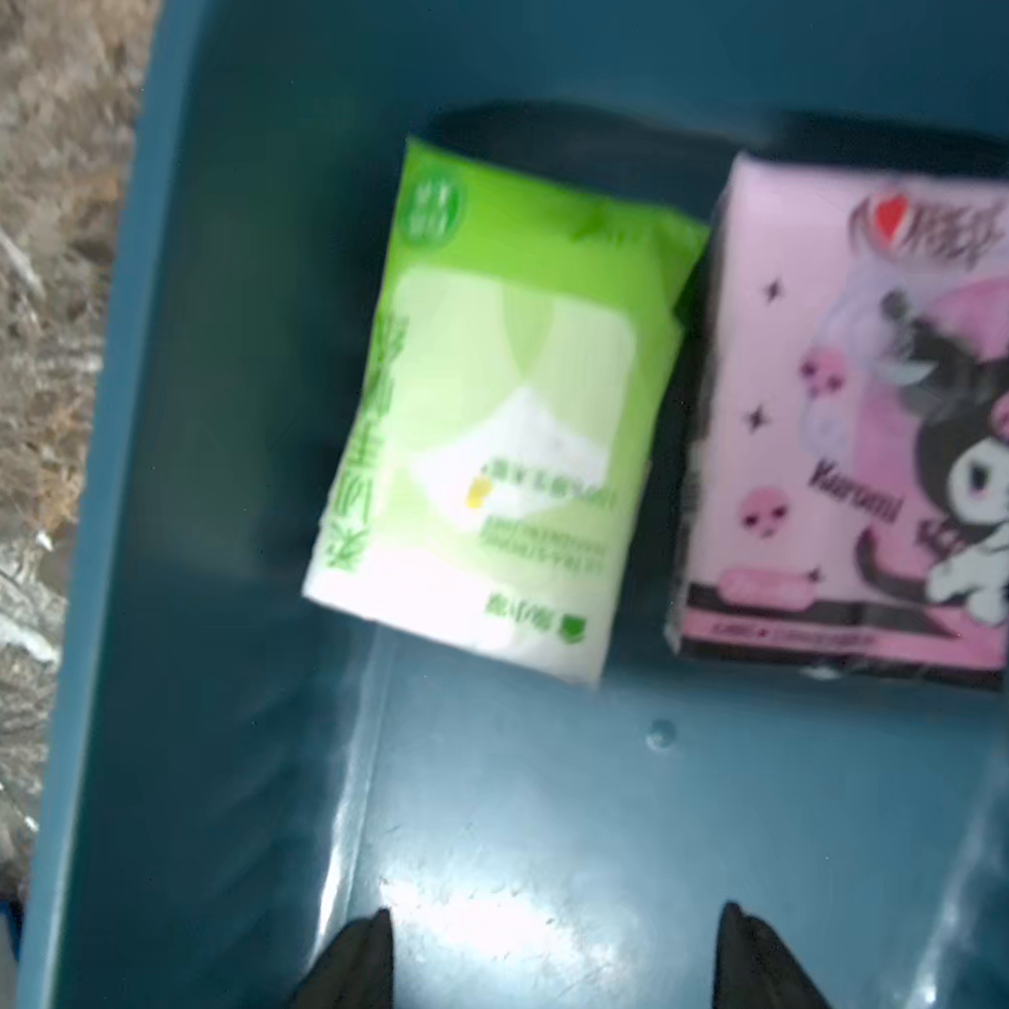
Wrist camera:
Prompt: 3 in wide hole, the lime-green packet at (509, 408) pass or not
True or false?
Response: True.

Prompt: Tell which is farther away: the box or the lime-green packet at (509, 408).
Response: box

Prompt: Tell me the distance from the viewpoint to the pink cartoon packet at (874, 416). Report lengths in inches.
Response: 4

